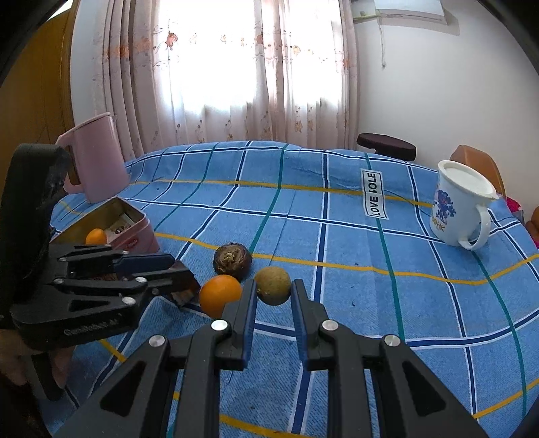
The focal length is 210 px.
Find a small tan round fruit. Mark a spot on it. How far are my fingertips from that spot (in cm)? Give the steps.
Where the fingertips would meet: at (273, 288), depth ≈ 12.9 cm
Small tan round fruit: at (273, 285), depth ≈ 12.2 cm
Ahead = object depth - fingertip depth = 12.2 - 12.9 = -0.7 cm
Right of the fingertips ≈ 0.0 cm
Down from the fingertips ≈ -0.4 cm
Distance = √(ahead² + right² + down²) = √((-0.7)² + 0.0² + (-0.4)²) = 0.8 cm
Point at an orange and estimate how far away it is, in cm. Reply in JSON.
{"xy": [221, 295], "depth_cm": 15.1}
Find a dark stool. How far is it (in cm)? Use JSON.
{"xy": [386, 147], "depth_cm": 155.9}
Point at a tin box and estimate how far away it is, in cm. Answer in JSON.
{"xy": [141, 232], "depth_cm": 20.6}
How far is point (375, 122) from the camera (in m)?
1.933
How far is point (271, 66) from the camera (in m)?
1.096
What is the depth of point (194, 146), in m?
0.428
